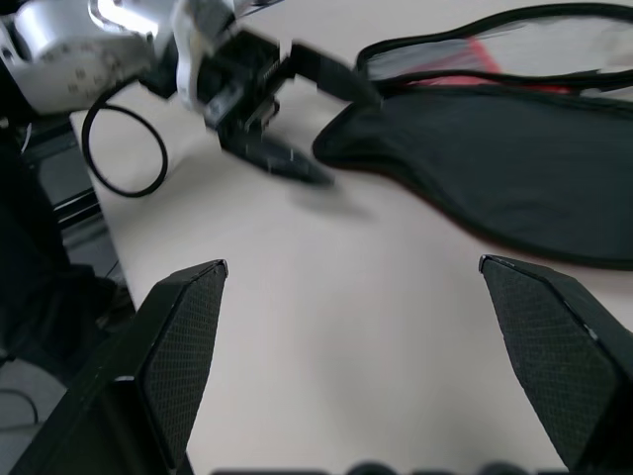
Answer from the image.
How far does the camera sit from the spot at pixel <290, 71>? Tell me briefly.
Answer:
It's roughly 28.1 centimeters from the lens.
Please report the distance between the lens and the spot at pixel <441, 57>. Tell me briefly.
Answer:
35.4 centimeters from the camera.
Camera distance of the spot at pixel <310, 128>? Tell me briefly.
Answer:
Maybe 32.2 centimeters.
